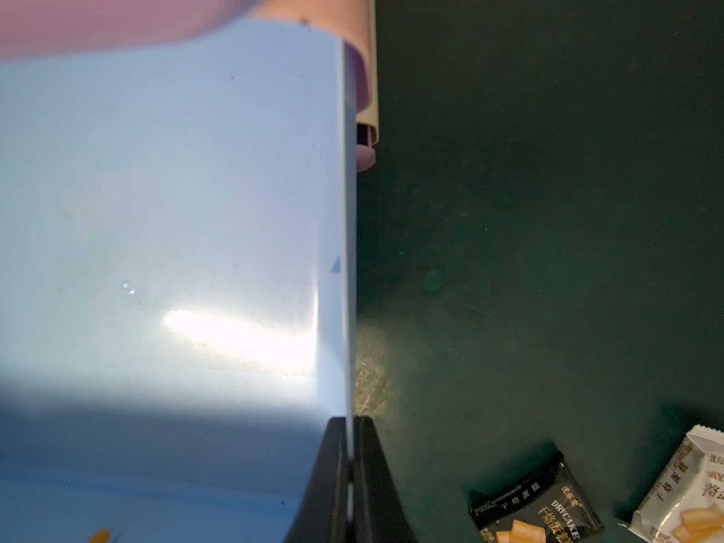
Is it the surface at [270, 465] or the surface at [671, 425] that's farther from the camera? surface at [671, 425]
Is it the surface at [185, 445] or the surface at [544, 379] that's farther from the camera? surface at [544, 379]
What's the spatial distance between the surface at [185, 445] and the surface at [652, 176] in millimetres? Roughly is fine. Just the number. 306
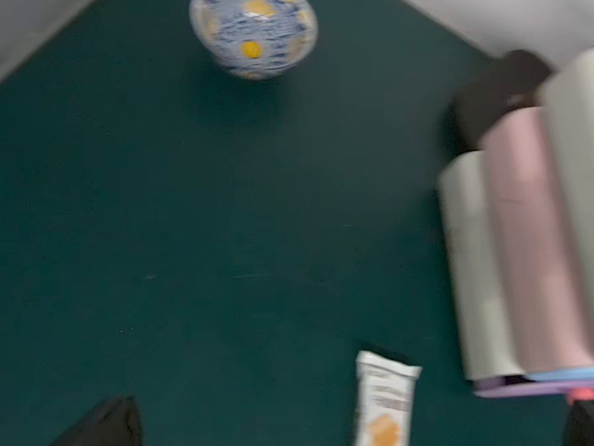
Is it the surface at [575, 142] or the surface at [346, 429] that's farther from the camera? surface at [346, 429]
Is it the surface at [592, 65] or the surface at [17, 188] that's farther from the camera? surface at [17, 188]
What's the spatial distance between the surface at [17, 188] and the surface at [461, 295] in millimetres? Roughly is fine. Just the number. 387
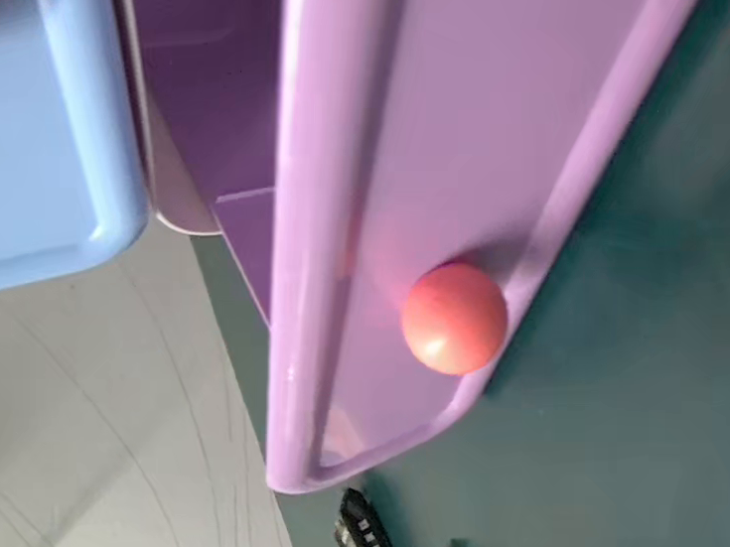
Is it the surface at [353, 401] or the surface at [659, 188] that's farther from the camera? surface at [353, 401]
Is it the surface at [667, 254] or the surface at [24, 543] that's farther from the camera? surface at [24, 543]
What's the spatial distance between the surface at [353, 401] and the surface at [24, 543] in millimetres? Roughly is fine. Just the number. 619
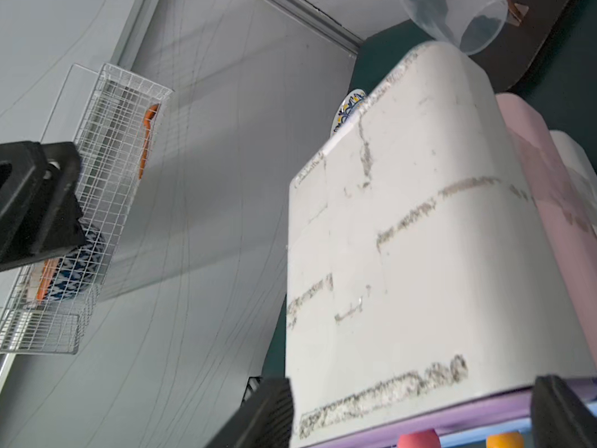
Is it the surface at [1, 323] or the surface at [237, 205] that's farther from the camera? surface at [237, 205]
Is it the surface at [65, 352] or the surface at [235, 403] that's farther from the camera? surface at [235, 403]
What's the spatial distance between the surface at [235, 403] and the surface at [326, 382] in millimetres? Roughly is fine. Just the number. 702
